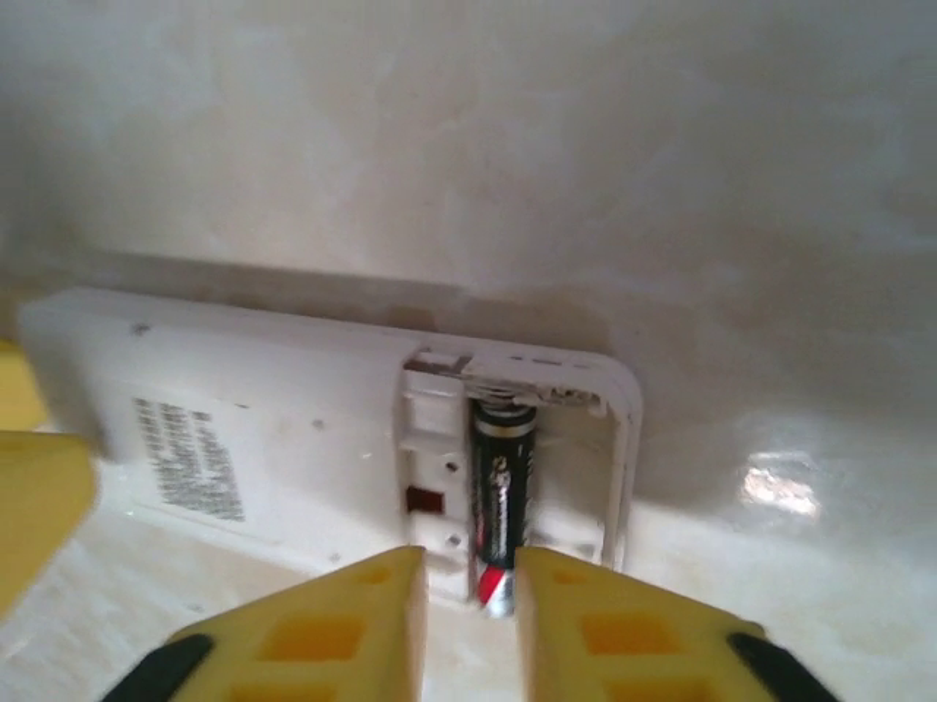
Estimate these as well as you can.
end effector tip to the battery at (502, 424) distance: 2.6 cm
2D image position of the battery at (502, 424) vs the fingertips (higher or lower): higher
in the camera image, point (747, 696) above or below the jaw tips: below
